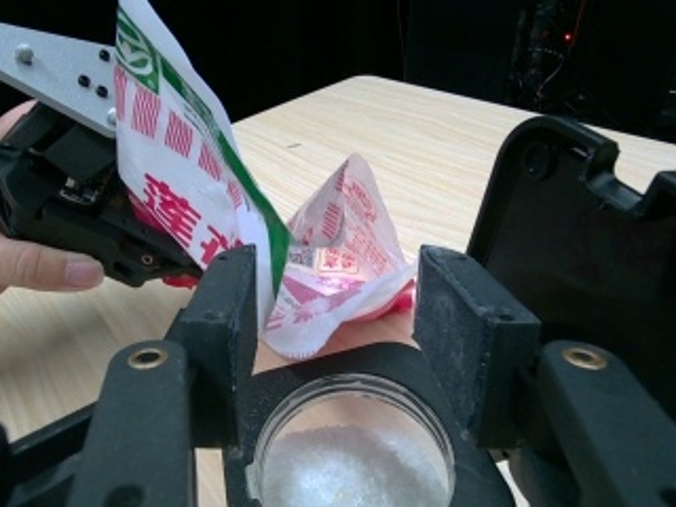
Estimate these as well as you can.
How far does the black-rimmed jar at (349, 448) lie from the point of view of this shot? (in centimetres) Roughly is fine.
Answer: 16 centimetres
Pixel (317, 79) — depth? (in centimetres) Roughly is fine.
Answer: 159 centimetres
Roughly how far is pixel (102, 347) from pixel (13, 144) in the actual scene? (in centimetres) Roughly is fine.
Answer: 14 centimetres
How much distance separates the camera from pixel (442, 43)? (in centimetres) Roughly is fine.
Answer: 145 centimetres
